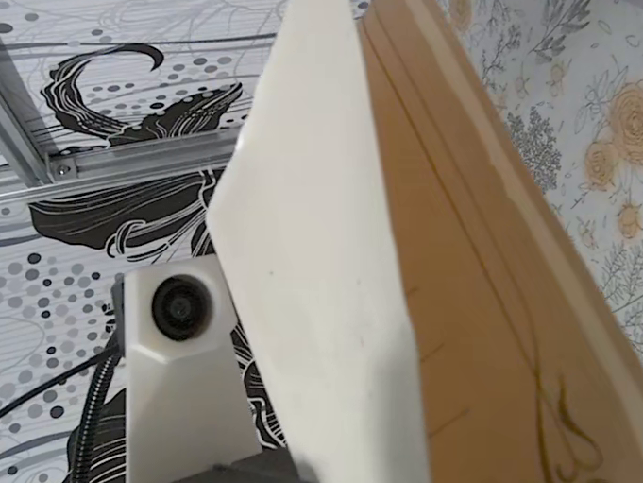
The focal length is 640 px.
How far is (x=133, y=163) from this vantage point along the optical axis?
0.842 meters

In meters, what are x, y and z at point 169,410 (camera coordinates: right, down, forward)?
(-0.052, 0.054, 0.222)

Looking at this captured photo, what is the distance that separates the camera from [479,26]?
0.504m

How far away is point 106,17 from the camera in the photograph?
0.606 metres

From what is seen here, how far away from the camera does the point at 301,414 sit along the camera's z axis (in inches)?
5.84

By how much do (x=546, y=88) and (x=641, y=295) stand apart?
0.480 ft

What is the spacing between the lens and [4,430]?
76.2cm

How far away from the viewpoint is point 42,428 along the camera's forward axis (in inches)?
30.24

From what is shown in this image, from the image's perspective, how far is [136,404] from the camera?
22.2cm

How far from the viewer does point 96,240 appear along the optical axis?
32.91 inches

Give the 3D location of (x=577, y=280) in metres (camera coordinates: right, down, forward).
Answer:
(0.044, 0.006, 0.105)

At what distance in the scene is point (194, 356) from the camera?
0.220 metres

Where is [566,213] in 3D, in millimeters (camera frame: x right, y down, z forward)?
(174, -19, 438)

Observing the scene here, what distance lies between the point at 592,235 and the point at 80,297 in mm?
629
